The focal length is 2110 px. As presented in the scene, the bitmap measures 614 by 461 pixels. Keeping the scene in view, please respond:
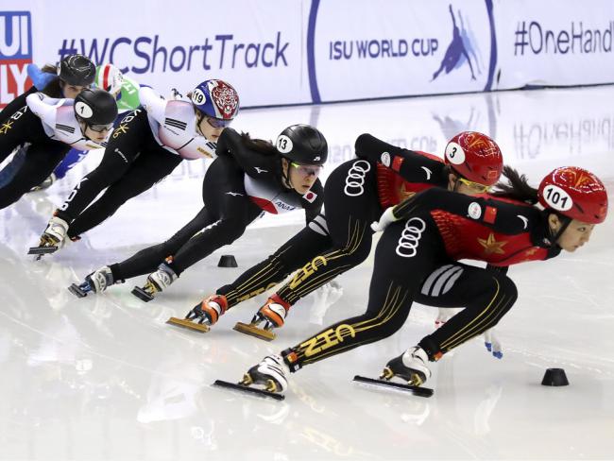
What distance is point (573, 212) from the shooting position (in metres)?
7.25

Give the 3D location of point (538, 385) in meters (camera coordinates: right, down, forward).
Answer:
(0.88, 0.59, 8.00)

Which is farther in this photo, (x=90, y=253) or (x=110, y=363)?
(x=90, y=253)

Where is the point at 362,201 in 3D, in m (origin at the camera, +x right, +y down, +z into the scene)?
(0.24, -0.13, 9.21)

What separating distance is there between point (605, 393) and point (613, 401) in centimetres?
15

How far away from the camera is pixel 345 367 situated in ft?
27.3

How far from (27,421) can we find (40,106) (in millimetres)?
5555

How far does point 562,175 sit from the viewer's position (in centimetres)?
737

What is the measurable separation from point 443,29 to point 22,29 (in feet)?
32.9

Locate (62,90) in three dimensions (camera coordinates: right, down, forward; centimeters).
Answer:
(-150, -86, 1293)

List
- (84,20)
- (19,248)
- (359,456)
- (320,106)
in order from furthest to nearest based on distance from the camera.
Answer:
(320,106), (84,20), (19,248), (359,456)

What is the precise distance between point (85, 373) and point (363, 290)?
312 centimetres

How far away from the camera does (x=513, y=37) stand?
105 feet

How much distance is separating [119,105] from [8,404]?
6374mm

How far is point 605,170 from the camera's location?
18.4 meters

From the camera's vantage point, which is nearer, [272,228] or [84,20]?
[272,228]

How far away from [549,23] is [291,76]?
7884 millimetres

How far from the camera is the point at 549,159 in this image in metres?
19.4

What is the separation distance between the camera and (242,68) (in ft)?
82.3

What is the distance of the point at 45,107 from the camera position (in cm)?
1229

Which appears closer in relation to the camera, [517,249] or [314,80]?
[517,249]

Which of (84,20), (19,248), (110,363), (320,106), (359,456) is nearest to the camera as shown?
(359,456)

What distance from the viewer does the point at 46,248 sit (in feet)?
38.0
